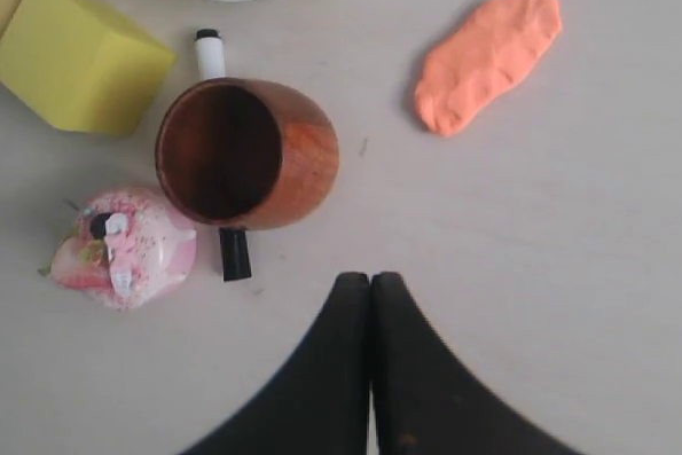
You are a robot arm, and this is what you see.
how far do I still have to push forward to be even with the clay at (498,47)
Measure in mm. 186 mm
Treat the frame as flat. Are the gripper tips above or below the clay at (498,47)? below
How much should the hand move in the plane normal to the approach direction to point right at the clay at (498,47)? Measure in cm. 6.8 cm right, then 2.6 cm up
